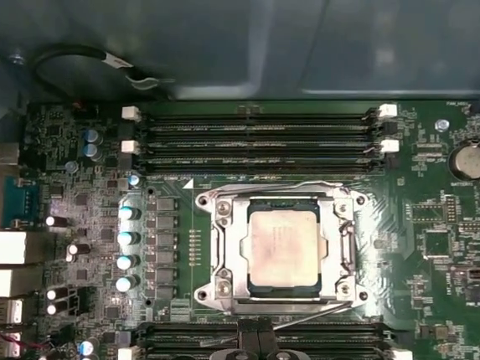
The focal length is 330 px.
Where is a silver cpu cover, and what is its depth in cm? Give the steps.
Position in the image: (284, 247)
Endpoints: (211, 247), (354, 247)
Apparent span = 354 − 211 = 143 px
Real span ≈ 8.3 cm
Depth = focal length × real span / apparent span = 330 × 8.3 / 143 = 19.2 cm
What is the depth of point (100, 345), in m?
0.193
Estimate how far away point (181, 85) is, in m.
0.196
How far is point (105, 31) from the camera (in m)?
0.143
